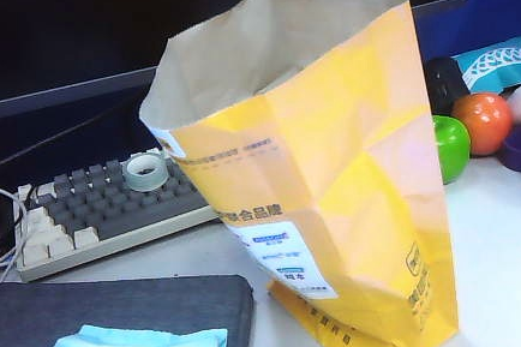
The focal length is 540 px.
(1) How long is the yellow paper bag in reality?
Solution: 26.5 centimeters.
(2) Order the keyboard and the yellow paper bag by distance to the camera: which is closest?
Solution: The yellow paper bag.
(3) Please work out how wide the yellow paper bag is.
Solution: 13.4 centimeters.
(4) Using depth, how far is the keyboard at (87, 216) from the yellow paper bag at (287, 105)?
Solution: 41.0 centimeters.
